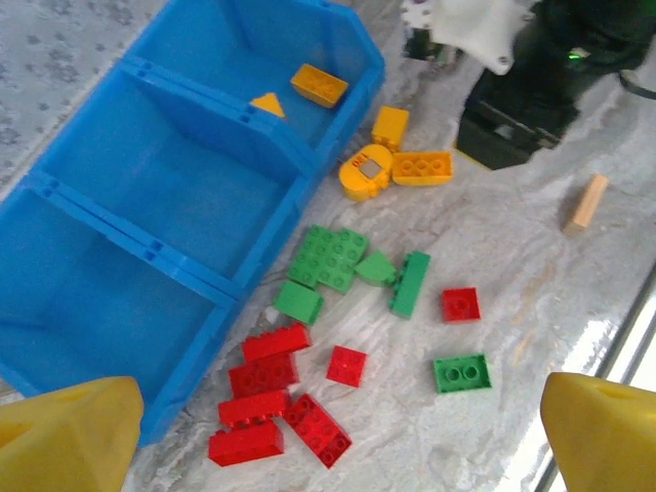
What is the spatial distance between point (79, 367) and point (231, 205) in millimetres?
233

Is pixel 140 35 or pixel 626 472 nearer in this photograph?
pixel 626 472

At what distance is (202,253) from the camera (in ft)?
1.51

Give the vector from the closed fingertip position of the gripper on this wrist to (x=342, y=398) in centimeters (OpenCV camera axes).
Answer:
(0.8, 11.4, 30.2)

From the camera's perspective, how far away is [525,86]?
25.2 centimetres

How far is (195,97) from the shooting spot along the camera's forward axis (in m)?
0.40

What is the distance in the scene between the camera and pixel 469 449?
0.37 m

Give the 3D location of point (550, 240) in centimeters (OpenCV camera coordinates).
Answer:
(22.7, -0.7, 41.6)

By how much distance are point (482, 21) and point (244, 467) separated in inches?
16.68

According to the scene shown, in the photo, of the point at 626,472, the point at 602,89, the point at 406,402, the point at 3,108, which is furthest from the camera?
the point at 3,108

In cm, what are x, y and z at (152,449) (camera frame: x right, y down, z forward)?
(-18.3, 20.6, 40.4)

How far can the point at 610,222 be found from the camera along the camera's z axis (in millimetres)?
413

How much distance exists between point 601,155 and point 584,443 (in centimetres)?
45.6

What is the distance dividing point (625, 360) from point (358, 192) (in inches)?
11.87

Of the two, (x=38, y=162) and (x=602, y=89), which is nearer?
(x=38, y=162)

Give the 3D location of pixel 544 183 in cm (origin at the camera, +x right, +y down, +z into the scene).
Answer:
(23.1, -6.8, 43.5)

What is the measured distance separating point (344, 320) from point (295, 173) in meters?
0.16

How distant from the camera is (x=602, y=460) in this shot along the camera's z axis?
0.07m

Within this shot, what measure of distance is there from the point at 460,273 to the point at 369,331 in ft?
0.37

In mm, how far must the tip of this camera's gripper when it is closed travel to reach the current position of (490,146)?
255

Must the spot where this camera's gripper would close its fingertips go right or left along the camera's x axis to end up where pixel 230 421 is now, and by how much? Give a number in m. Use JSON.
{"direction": "left", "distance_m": 0.097}

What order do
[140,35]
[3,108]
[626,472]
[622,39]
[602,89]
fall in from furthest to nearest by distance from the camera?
[3,108]
[602,89]
[140,35]
[622,39]
[626,472]

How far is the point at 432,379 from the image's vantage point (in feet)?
1.28

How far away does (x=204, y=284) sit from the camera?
0.36 metres

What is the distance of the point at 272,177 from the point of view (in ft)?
1.55

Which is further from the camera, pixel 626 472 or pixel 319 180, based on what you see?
pixel 319 180

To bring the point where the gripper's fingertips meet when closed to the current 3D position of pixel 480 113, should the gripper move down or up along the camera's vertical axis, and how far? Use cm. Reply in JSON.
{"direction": "up", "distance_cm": 12.2}
